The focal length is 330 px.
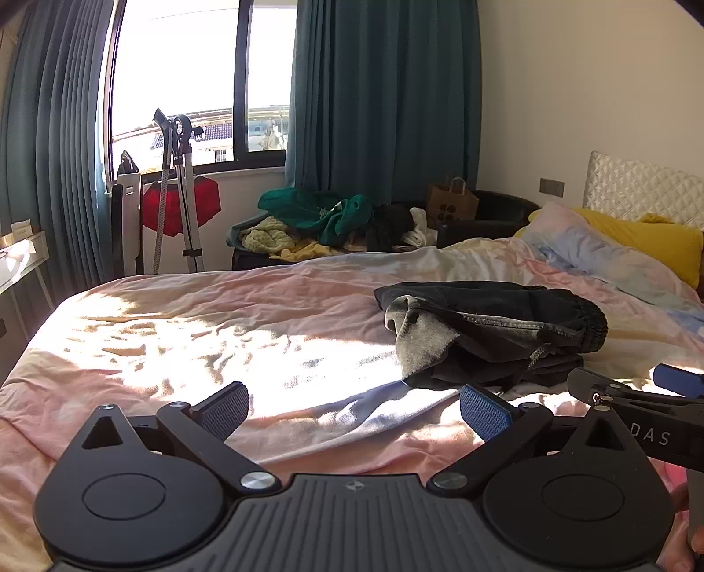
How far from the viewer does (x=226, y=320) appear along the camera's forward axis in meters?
0.566

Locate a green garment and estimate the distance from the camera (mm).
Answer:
[326,214], 1568 mm

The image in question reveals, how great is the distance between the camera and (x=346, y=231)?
4.948 feet

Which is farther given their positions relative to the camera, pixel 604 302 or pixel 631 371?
pixel 604 302

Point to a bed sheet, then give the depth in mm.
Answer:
(198, 317), 565 mm

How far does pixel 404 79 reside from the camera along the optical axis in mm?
1658

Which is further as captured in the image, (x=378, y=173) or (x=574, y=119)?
(x=378, y=173)

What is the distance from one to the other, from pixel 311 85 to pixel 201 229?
1005 millimetres

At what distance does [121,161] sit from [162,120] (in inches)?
33.17

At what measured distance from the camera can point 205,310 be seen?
1.920ft

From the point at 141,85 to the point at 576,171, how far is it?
2.533m

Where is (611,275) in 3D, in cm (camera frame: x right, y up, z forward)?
(79.3, 9.8, 78.3)

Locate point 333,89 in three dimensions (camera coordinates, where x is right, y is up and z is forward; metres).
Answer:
(-0.113, 1.205, 1.533)

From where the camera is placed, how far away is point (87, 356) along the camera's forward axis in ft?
1.370

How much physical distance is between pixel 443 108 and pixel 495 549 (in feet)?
7.565

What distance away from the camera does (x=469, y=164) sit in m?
2.043

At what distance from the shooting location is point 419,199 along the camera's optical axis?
2009 millimetres

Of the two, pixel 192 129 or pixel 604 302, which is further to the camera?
pixel 192 129

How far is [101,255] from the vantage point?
141.3 centimetres
